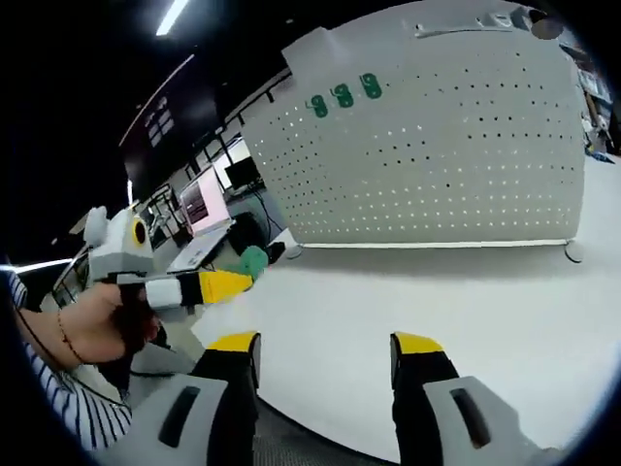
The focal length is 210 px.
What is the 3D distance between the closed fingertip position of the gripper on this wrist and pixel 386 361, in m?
0.16

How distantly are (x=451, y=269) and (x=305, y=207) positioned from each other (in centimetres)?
35.0

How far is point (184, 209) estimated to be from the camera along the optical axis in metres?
0.83

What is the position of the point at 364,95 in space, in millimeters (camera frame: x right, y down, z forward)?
(66, -228, 265)

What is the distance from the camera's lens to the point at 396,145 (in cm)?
29.4

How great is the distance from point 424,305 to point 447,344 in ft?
0.26

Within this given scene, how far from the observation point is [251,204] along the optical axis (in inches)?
99.23

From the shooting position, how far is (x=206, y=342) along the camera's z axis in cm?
38.4

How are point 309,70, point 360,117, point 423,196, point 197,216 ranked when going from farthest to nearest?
point 309,70 > point 197,216 > point 423,196 > point 360,117

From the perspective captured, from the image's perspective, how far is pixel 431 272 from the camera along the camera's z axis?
0.32m

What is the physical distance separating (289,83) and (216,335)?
404.1cm

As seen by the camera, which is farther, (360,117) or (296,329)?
(296,329)

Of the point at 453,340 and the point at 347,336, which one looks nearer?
the point at 453,340

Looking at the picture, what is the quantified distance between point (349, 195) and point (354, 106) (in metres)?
0.18

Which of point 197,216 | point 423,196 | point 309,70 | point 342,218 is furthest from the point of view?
point 309,70

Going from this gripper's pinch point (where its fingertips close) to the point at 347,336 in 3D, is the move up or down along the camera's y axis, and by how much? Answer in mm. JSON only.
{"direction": "down", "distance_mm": 94}

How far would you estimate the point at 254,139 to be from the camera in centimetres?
43.7

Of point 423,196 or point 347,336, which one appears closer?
point 347,336

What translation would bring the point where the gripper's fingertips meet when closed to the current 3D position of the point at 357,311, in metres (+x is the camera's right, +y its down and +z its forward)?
(0.047, 0.065, 0.196)

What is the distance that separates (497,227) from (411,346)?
33.2 centimetres

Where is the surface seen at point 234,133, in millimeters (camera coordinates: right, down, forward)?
(-2167, -2575, 4222)

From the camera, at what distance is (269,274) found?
541mm

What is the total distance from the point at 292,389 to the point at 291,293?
0.22 meters

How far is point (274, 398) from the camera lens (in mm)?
228

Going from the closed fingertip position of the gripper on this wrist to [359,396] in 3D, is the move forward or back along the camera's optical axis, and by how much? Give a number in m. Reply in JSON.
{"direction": "forward", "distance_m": 0.069}

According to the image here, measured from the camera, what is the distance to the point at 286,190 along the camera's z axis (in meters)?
0.49

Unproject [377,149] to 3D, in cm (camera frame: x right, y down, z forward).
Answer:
(9.3, -15.1, 31.5)
